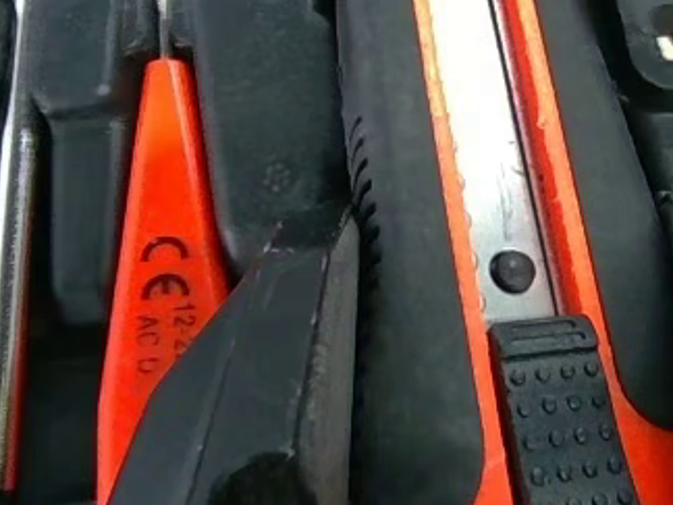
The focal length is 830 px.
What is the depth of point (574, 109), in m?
0.104
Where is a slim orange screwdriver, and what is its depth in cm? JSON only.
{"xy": [171, 273], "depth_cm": 9.9}
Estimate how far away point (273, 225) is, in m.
0.100
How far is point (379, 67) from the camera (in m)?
0.103
